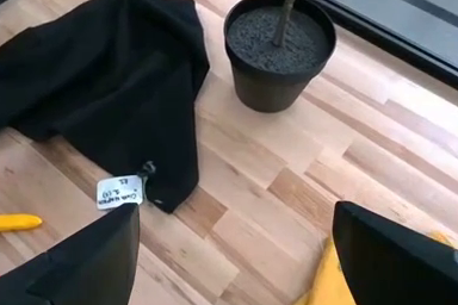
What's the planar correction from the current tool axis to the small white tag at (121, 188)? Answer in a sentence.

The alignment correction needed for the small white tag at (121, 188) in gripper coordinates is 103 mm to the left and 133 mm down.

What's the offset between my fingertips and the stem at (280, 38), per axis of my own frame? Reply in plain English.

72 mm to the right, 24 mm up and 340 mm forward, relative to the hand.

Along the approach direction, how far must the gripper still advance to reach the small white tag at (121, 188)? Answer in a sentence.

The small white tag at (121, 188) is 292 mm ahead.

